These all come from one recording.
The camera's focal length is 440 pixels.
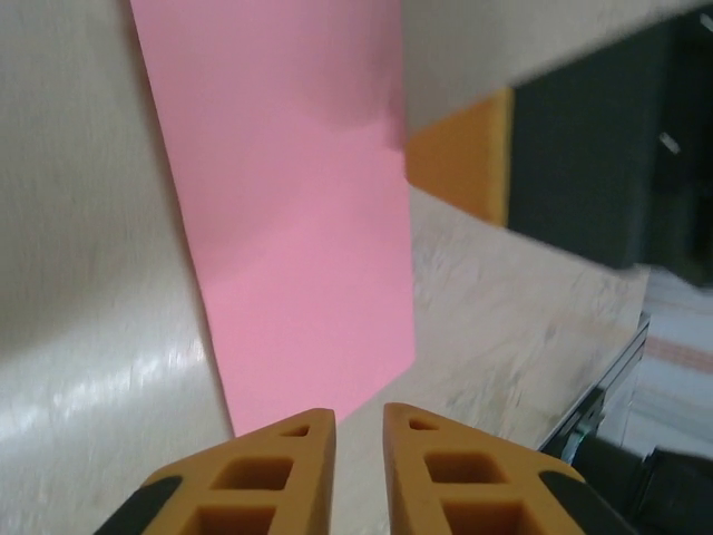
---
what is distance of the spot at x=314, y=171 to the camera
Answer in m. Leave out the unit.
0.147

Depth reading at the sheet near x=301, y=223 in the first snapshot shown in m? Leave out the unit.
0.148

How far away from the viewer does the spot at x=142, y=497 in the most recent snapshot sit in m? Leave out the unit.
0.059

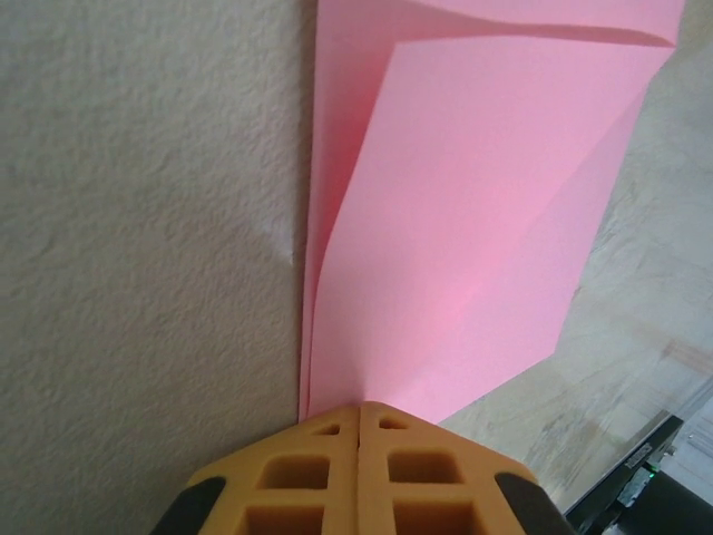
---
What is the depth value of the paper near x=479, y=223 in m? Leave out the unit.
0.088

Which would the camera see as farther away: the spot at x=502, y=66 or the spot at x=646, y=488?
spot at x=646, y=488

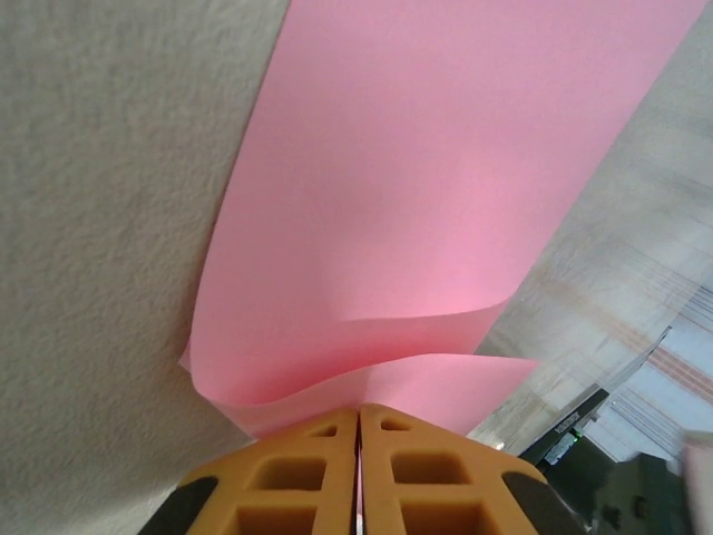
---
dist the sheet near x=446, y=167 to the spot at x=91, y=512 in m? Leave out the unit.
0.083

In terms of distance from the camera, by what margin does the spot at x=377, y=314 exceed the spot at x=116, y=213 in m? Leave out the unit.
0.034

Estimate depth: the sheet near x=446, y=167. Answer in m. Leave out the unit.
0.072

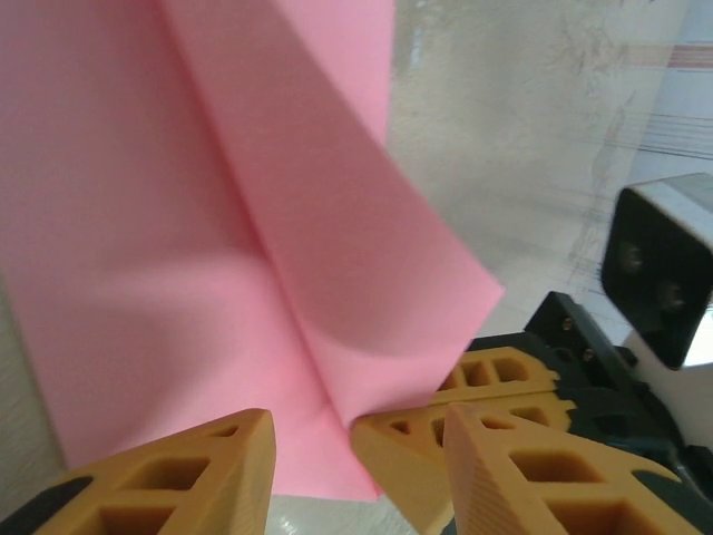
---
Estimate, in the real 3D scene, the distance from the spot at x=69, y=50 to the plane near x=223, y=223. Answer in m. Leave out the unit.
0.041

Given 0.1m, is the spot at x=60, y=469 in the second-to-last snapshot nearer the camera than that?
Yep.

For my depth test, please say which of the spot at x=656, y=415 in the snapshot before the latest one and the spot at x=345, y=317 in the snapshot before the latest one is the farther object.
spot at x=656, y=415 in the snapshot before the latest one

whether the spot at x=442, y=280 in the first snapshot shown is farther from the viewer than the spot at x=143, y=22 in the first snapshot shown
Yep.

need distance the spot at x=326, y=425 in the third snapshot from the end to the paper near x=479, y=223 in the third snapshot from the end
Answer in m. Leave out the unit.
0.049

